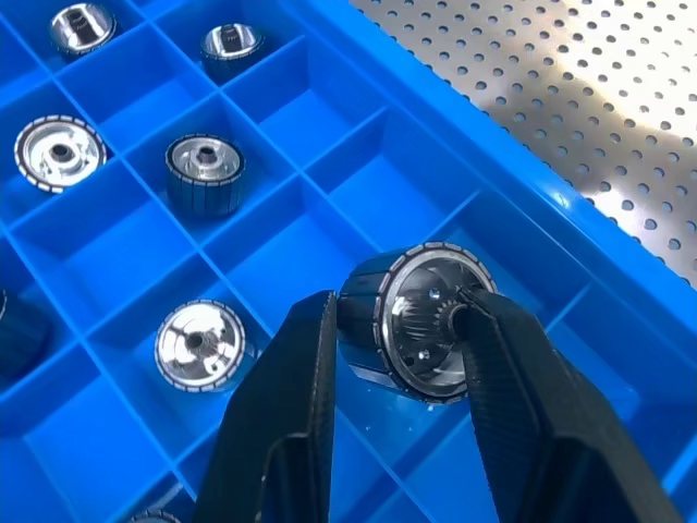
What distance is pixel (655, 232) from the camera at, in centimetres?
23.1 centimetres

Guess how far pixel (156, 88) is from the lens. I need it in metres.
0.227 metres

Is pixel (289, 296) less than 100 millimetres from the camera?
no

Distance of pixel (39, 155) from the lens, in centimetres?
18.5 centimetres

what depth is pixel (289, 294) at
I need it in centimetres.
19.5 centimetres

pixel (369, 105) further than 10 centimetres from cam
yes

